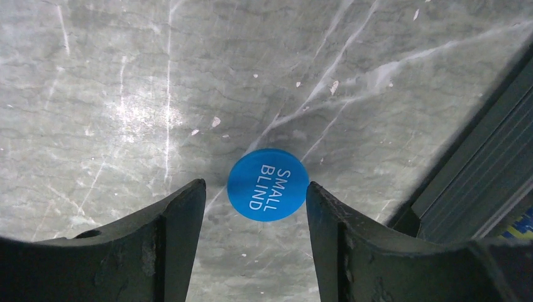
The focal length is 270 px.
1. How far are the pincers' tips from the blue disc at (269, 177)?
0.01 m.
